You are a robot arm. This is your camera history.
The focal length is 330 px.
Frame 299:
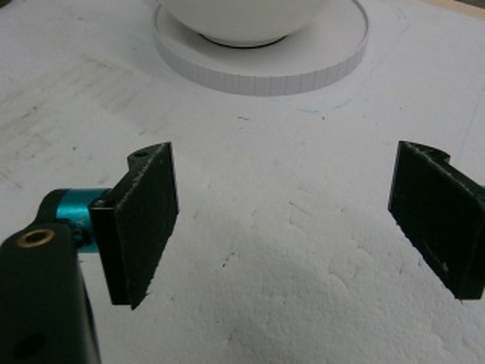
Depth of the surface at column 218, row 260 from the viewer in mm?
146 mm
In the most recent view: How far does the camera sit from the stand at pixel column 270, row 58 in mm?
218 mm
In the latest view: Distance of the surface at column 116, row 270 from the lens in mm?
76 mm
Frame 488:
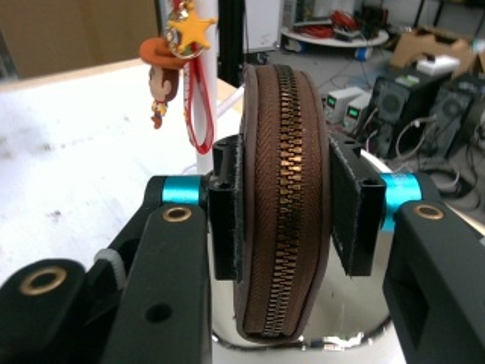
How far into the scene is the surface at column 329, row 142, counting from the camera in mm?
105 mm
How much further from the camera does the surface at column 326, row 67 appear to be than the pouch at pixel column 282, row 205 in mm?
2348 mm
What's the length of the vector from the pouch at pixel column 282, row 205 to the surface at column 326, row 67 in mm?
2579 mm
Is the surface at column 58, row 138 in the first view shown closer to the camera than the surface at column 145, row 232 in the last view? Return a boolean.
false
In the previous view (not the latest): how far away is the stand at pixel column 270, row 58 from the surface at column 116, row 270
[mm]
181 mm
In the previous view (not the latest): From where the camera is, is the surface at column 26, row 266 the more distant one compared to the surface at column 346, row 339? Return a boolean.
false
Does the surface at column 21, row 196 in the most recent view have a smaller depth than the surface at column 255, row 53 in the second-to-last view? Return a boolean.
false
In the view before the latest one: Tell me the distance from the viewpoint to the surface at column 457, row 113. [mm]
202 mm
